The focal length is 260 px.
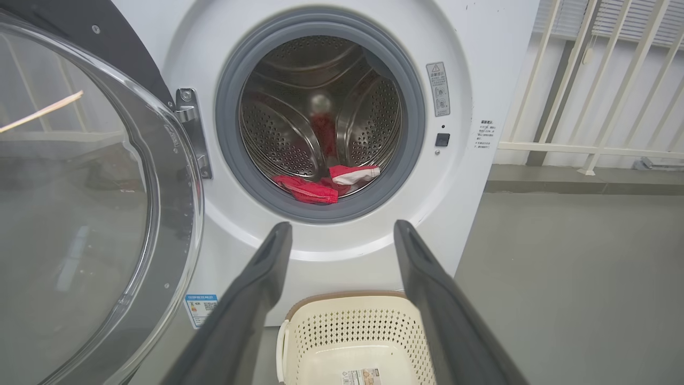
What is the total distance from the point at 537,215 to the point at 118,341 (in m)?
1.51

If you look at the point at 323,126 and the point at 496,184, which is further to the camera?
the point at 496,184

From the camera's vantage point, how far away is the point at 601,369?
568 mm

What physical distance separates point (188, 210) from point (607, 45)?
188.5 cm

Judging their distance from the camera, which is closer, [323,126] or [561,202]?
[323,126]

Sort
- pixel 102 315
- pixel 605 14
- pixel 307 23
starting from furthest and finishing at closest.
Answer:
pixel 605 14 → pixel 307 23 → pixel 102 315

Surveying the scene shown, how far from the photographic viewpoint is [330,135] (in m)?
0.79

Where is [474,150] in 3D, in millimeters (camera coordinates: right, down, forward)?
(228, -97, 443)

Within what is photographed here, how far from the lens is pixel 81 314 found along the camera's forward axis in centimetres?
25.8

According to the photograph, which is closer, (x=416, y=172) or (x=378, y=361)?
(x=416, y=172)

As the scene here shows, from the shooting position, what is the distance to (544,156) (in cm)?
157.2

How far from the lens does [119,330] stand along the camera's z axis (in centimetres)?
27.1

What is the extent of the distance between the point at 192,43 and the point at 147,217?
0.25 metres

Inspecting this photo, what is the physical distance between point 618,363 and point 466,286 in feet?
1.24

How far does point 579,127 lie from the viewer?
4.452 ft

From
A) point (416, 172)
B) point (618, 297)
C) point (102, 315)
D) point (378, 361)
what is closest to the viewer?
point (102, 315)

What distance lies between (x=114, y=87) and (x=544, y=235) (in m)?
1.37

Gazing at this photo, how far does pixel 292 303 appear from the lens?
0.58m

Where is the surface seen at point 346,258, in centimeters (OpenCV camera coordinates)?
(0.8, 10.6, 53.3)

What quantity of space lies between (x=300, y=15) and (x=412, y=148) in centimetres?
26.3

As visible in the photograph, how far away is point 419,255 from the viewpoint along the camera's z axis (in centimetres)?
8.3

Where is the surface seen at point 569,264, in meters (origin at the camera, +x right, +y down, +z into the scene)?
(0.817, 0.208, 0.907)

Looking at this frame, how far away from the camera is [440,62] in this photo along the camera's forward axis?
1.276ft
